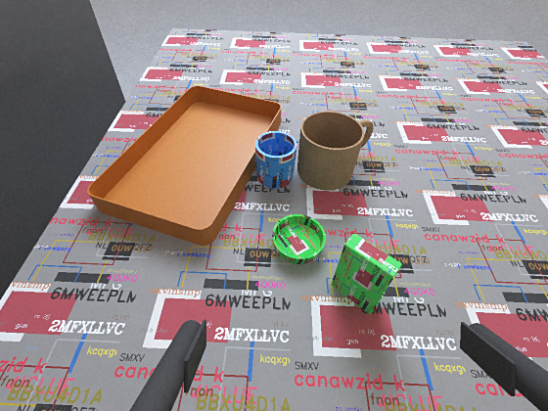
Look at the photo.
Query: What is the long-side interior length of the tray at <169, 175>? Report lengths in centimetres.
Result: 27.6
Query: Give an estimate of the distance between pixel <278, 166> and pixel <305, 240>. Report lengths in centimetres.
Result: 10.1
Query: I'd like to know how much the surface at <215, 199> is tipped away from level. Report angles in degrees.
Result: 0
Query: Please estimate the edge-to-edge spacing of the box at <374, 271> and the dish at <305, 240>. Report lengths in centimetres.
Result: 2.9
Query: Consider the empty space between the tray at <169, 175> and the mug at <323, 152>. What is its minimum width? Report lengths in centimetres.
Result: 5.6
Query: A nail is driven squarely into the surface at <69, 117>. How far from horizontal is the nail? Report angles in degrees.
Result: 0
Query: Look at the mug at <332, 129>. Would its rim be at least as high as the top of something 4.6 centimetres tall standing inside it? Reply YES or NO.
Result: YES
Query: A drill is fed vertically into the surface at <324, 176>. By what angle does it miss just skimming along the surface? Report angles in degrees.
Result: 1
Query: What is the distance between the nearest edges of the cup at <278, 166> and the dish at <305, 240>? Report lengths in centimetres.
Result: 6.1
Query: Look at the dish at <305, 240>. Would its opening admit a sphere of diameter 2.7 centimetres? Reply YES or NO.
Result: YES
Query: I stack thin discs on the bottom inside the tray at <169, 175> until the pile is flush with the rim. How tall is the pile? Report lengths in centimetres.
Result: 3.1
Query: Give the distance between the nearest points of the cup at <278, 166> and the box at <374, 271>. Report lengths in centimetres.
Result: 14.5
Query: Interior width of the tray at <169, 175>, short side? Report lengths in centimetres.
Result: 16.8
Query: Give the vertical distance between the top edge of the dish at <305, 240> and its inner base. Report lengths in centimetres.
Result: 1.3
